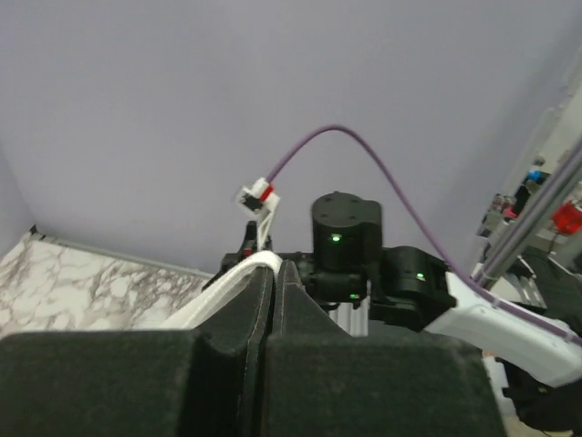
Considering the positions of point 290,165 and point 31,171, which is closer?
point 290,165

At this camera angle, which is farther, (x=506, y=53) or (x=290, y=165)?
(x=290, y=165)

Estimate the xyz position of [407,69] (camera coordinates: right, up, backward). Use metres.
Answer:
(0.184, 0.235, -0.563)

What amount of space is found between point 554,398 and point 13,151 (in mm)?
1012

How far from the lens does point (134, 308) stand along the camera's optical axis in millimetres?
749

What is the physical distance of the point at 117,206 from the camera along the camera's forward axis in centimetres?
81.1

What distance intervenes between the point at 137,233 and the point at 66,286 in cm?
18.6

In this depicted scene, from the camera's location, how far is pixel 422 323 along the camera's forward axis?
14.67 inches

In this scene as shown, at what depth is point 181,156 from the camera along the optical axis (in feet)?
2.311

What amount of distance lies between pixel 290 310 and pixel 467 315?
0.344 meters

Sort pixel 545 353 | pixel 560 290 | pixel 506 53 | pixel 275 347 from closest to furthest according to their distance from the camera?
1. pixel 275 347
2. pixel 545 353
3. pixel 506 53
4. pixel 560 290

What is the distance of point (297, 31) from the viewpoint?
543 mm

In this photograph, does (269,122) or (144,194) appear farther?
(144,194)

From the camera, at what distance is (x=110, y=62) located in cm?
60.3

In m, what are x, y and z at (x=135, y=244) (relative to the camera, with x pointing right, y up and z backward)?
(-0.385, -0.066, -0.882)

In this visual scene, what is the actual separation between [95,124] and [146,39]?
0.211m

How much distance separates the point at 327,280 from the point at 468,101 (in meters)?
0.414

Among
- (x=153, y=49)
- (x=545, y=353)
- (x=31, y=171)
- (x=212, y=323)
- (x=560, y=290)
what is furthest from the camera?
(x=560, y=290)

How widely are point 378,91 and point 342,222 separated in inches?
13.49

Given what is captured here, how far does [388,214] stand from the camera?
74.1 centimetres

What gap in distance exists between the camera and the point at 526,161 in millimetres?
644

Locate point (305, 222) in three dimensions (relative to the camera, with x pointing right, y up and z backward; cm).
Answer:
(3.1, -0.8, -77.7)

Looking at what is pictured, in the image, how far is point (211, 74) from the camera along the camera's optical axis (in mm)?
596
